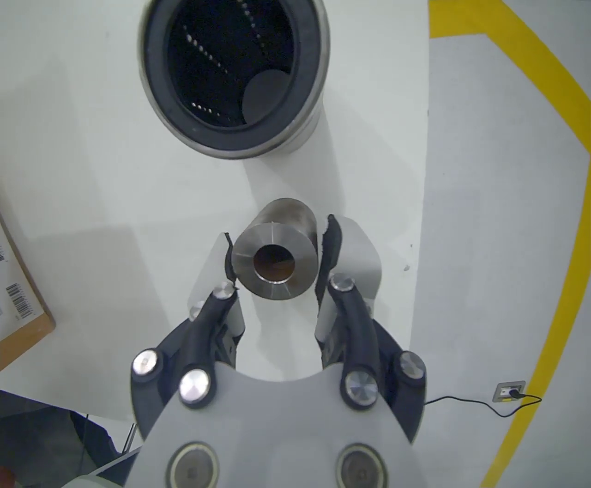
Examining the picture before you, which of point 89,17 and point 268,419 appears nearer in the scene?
point 268,419

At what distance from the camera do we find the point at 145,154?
0.13 m

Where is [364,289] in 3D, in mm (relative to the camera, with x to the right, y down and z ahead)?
(32, 22, 91)

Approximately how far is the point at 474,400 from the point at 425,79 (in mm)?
1370

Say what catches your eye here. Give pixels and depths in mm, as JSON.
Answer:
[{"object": "small steel cylinder", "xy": [274, 263], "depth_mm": 96}, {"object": "larger metal sleeve", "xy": [234, 74], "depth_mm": 95}]

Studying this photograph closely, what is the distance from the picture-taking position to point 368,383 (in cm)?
5.7

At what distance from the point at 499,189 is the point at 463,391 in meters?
0.87

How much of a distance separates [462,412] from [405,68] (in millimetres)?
1430

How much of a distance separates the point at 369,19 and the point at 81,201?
0.21 m

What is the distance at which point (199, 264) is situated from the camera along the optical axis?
0.516 ft

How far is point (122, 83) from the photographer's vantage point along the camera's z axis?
121 millimetres

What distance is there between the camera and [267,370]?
18.6cm

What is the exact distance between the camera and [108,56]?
0.12 meters

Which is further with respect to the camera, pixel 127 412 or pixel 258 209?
pixel 127 412

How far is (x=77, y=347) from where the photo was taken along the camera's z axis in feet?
0.71

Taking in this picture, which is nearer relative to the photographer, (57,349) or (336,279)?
(336,279)

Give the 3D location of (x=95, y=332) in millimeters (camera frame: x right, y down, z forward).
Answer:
(-184, 93, 203)

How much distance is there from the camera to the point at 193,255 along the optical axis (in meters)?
0.15
